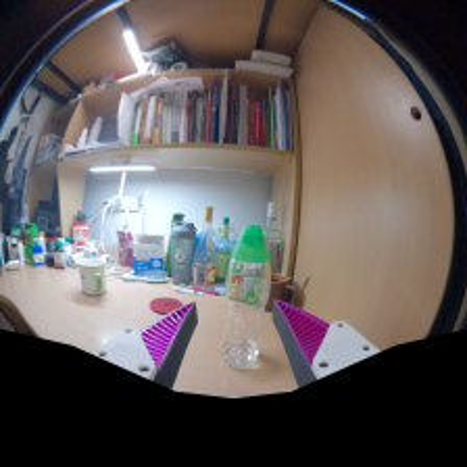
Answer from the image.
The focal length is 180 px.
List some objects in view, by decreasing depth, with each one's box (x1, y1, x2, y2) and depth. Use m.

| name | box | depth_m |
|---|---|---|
| blue and white box | [133, 233, 165, 277] | 0.630 |
| clear plastic bottle | [263, 202, 284, 273] | 0.599 |
| clear plastic bottle | [194, 206, 215, 288] | 0.589 |
| gray shaker bottle | [171, 221, 196, 286] | 0.582 |
| red round coaster | [150, 298, 183, 315] | 0.421 |
| white mug | [77, 259, 106, 296] | 0.365 |
| clear plastic bottle | [221, 225, 271, 369] | 0.226 |

